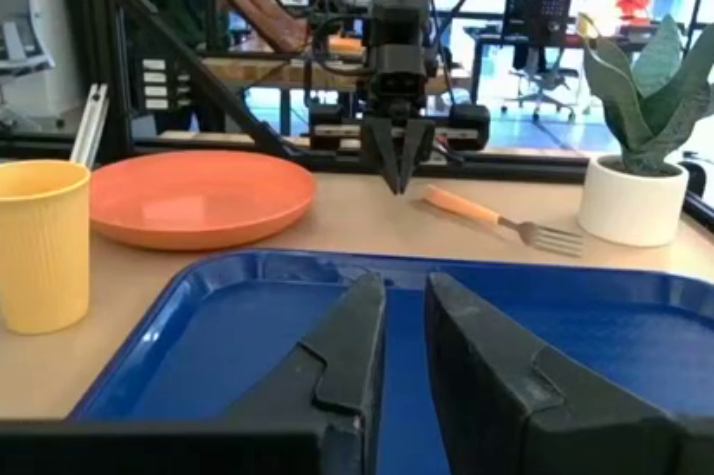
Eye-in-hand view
Q: To place a caption next to the cup outside the gap between the cup and the gripper, should it sit to the left or right of the cup?
A: Left.
Q: Does the cup fall inside the right half of the frame?
A: No.
